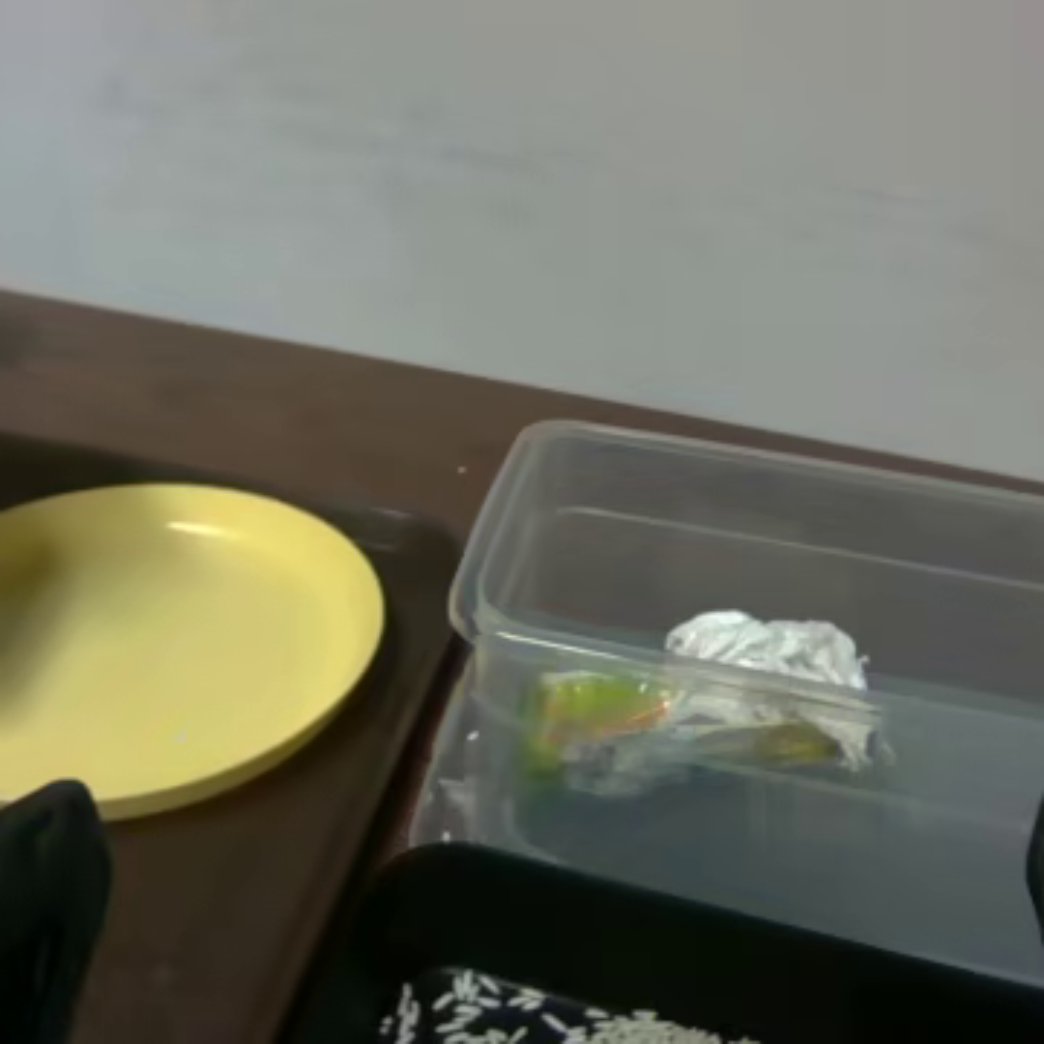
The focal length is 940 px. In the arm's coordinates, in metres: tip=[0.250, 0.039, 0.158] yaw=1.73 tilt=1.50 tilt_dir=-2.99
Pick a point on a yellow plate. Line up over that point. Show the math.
Yellow plate: at (146, 648)
Spot straight below the gripper: below the picture
Gap right in the picture ≈ -0.141 m
Gap up in the picture ≈ 0.224 m
Picture right, in the arm's axes = (cos(yaw), sin(yaw)) = (cos(1.73), sin(1.73)) = (-0.159, 0.987)
Picture up, in the arm's axes = (-sin(yaw), cos(yaw)) = (-0.987, -0.159)
Move = gap right × picture right + gap up × picture up = -0.141 × (-0.159, 0.987) + 0.224 × (-0.987, -0.159) = (-0.199, -0.175) m
New position = tip + move = (0.250, 0.039) + (-0.199, -0.175) = (0.051, -0.136) m
Length of the move = √((-0.199)² + (-0.175)²) = 0.265 m
Already lined up (within 0.02 m)? 0.265 ≥ 0.02, so no
